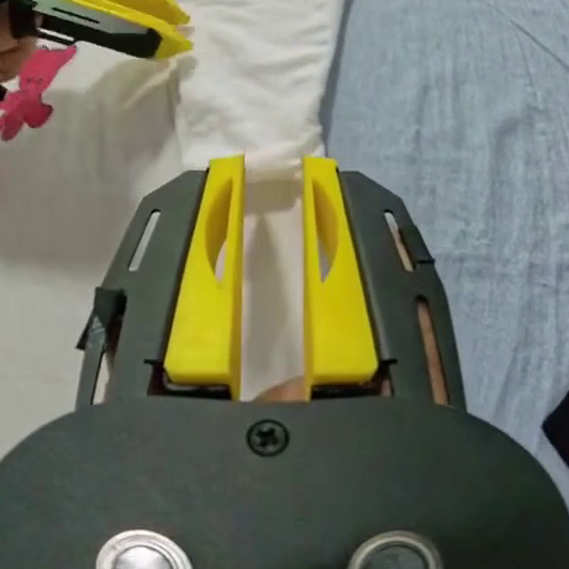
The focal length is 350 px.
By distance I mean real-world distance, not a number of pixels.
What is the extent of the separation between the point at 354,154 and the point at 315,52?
100mm

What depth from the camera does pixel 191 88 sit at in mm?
250

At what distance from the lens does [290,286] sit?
0.760ft

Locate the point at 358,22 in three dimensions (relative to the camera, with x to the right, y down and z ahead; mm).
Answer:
(76, -245, 262)

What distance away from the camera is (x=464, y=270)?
0.234 meters

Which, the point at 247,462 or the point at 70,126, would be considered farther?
the point at 70,126

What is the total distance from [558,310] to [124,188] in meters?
0.356

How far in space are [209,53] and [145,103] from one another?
0.242ft

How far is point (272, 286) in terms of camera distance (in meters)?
0.234

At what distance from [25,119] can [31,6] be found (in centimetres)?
17.0

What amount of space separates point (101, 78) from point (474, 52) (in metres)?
0.371

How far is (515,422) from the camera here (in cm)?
22.1

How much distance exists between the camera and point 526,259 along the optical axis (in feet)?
0.759

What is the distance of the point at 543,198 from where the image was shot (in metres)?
0.234

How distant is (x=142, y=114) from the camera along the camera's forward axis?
0.254m

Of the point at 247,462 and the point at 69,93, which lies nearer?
the point at 247,462

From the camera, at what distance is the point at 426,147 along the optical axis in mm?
245

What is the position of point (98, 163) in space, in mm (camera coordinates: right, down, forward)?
(-158, -93, 252)

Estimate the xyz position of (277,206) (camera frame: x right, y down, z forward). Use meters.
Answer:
(-0.005, -0.054, 0.236)

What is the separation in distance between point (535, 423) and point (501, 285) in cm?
11.3

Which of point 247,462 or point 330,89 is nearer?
point 247,462
